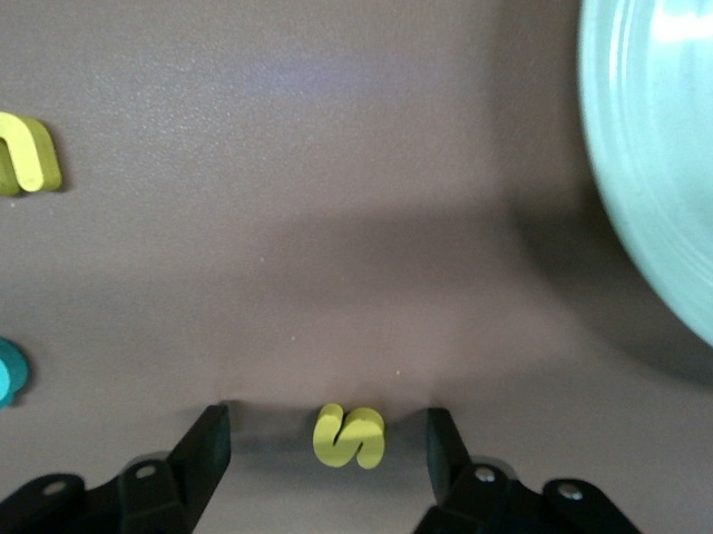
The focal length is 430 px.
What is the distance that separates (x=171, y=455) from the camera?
0.396 feet

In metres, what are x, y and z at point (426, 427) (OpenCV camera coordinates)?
(0.023, 0.056, 0.150)

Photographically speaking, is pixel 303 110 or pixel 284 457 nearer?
pixel 303 110

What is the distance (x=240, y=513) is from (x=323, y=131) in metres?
0.142

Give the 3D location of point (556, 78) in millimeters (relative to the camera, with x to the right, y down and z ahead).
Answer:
(57, -55, 124)

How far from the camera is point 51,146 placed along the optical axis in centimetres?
13.5

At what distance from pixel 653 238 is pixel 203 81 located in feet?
0.444

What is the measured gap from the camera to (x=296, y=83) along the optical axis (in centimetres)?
12.9

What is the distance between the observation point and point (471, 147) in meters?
0.129

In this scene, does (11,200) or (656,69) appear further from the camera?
(11,200)

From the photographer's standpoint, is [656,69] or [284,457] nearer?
[656,69]

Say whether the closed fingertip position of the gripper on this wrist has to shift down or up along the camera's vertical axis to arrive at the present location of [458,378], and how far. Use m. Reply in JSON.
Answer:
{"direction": "up", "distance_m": 0.022}

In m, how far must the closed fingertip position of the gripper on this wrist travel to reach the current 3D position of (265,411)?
0.027

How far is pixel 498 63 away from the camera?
0.407 ft

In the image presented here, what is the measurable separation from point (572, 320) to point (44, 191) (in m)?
0.177

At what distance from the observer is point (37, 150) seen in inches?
5.15

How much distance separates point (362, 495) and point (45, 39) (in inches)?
7.20

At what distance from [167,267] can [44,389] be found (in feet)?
0.225

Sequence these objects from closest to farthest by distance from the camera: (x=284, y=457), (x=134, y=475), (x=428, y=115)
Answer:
(x=134, y=475)
(x=428, y=115)
(x=284, y=457)

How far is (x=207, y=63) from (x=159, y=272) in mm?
68

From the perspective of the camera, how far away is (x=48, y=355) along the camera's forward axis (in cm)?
15.2

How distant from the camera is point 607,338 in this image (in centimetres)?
13.9

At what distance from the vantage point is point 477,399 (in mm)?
147

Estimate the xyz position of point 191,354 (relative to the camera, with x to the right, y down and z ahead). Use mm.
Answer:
(-58, 30, 149)

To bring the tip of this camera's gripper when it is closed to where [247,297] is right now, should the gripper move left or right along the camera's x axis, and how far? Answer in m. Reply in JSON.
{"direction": "left", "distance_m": 0.026}

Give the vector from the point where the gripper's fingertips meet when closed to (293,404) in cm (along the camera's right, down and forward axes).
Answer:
(-1.2, -1.2, -1.3)

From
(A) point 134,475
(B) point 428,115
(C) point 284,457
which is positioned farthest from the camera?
(C) point 284,457
